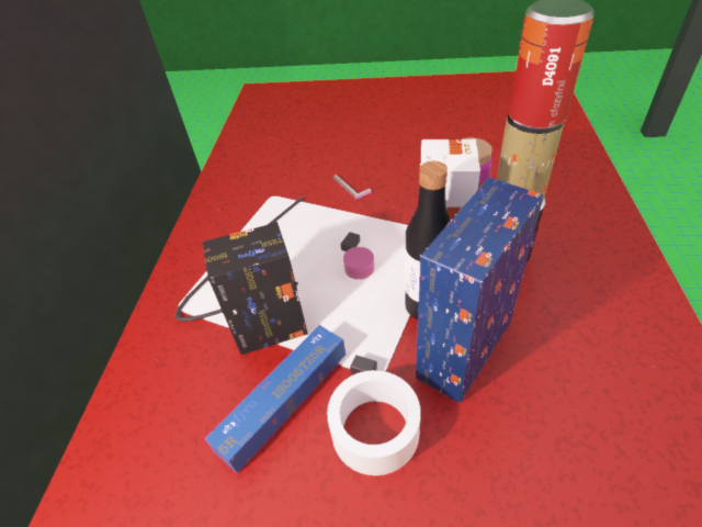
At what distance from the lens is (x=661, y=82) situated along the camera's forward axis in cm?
200.4

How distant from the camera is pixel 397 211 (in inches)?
32.70

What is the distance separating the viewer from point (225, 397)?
1.975 feet

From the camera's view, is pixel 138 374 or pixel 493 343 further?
pixel 138 374

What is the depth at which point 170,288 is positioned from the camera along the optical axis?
2.440ft

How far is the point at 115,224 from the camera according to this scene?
1018 mm

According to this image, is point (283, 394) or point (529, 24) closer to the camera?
point (529, 24)

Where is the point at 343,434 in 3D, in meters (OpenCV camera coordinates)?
(-0.008, 0.181, 0.507)

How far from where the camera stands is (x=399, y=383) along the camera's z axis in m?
0.543

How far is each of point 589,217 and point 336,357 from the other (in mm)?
485

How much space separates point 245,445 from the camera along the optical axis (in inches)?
20.45

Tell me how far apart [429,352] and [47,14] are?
33.83 inches

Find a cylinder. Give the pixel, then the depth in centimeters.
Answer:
[359,262], 71.3 centimeters

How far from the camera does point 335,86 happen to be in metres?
1.186

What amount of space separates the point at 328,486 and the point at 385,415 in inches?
4.07

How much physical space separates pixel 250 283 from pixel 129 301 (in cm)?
63.9

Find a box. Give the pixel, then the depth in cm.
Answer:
(256,287), 56.4 cm

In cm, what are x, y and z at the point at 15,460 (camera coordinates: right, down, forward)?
(-52.7, 31.0, 75.0)

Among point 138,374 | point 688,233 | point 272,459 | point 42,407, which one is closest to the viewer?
point 272,459
